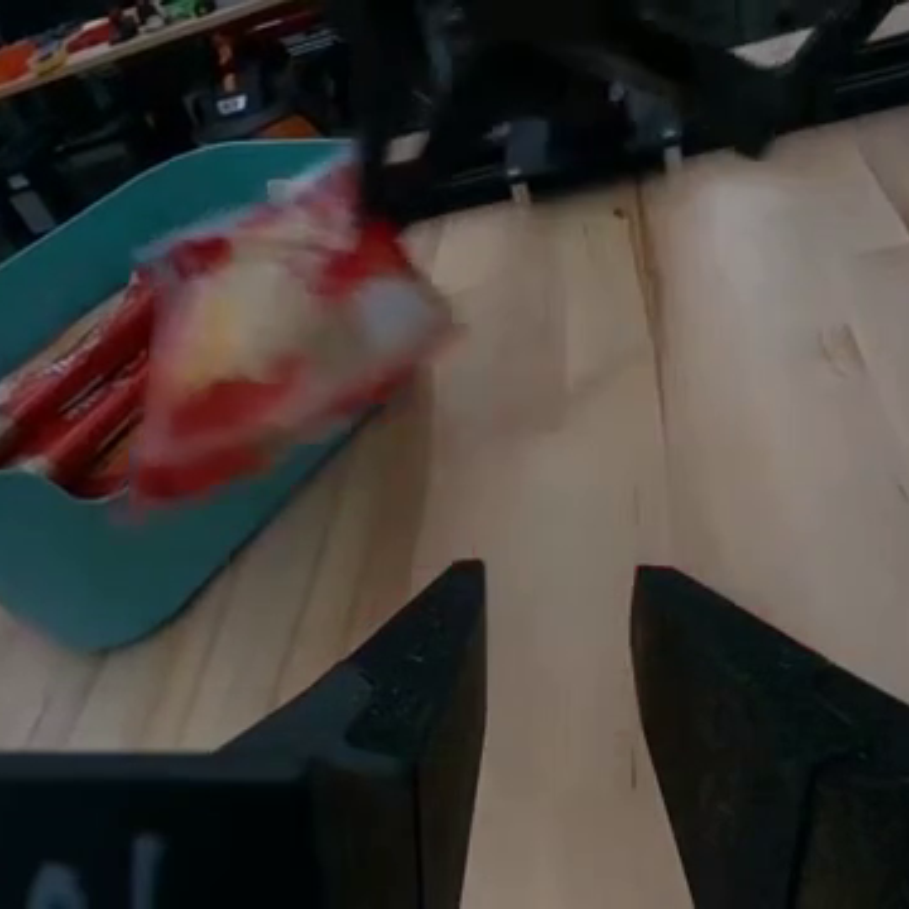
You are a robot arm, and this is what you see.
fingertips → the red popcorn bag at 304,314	15 centimeters
